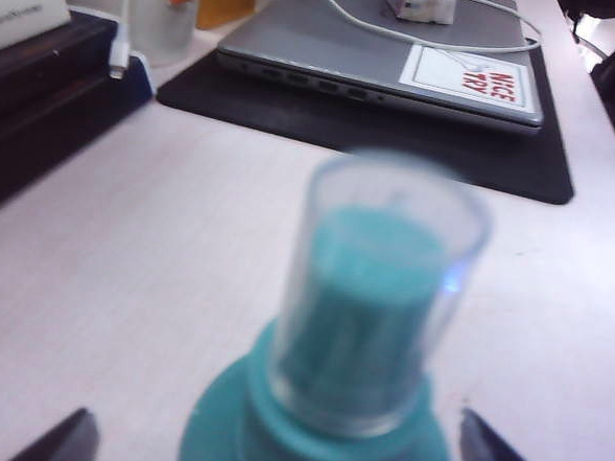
How distant is the laptop from the gripper fingertips? (in millimeters) -> About 302 millimeters.
